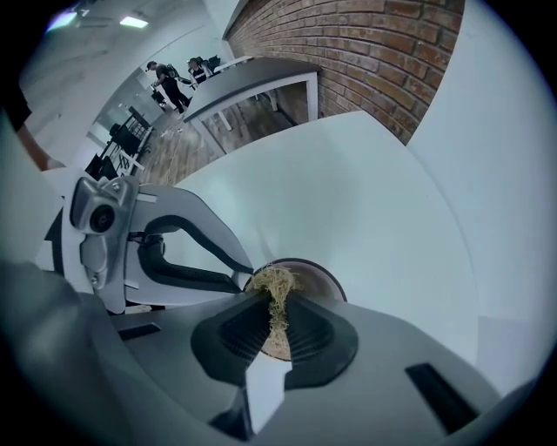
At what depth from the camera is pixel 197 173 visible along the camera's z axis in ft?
0.90

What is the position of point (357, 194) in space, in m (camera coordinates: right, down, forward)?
(0.126, -0.048, 0.193)

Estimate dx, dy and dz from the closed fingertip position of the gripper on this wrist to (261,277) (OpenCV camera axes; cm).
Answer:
(-0.8, -0.9, -0.3)

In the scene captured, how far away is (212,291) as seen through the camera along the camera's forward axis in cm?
9.6

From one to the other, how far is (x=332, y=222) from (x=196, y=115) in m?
0.84

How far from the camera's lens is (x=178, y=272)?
0.09 m

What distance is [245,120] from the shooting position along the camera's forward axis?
1.50m

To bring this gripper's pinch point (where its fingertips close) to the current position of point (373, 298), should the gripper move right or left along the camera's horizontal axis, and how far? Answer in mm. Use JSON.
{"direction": "right", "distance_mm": 139}

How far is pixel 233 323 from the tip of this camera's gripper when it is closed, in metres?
0.05

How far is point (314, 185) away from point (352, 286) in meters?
0.17

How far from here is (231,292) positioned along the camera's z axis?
0.10 meters

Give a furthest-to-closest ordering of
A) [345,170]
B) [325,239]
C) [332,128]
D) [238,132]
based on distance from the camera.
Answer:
1. [238,132]
2. [332,128]
3. [345,170]
4. [325,239]

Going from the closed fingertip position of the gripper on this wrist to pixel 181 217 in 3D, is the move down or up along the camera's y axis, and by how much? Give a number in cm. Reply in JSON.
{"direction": "up", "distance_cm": 5.8}

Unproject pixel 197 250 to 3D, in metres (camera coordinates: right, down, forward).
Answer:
(-0.153, 0.049, 0.218)

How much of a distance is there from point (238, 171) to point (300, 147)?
0.14 metres

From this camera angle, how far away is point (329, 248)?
17.9 centimetres

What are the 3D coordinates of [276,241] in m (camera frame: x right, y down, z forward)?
(-0.005, 0.026, 0.196)

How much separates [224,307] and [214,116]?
2783 mm

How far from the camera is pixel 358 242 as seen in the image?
173 millimetres

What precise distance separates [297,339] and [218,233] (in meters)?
0.11

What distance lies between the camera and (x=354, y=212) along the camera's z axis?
18.6 centimetres

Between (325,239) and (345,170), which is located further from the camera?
(345,170)

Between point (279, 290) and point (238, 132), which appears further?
point (238, 132)

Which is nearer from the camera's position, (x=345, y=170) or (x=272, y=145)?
(x=345, y=170)

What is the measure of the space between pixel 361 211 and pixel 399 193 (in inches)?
3.36

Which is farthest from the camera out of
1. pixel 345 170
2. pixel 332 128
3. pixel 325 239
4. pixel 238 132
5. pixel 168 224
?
pixel 238 132

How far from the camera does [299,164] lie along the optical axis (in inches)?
8.99
